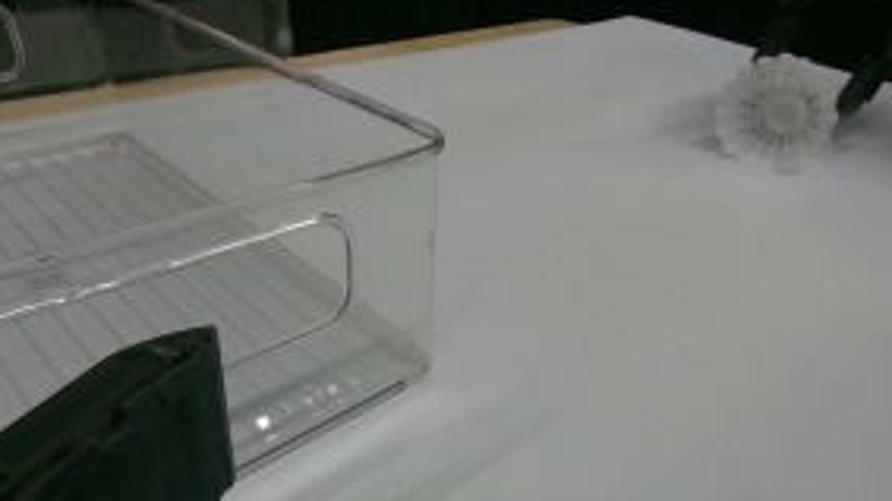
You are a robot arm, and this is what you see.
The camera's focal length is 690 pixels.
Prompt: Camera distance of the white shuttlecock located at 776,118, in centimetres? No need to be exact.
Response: ~40 centimeters.

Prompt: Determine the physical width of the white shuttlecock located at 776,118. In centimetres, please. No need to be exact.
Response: ~7 centimeters.

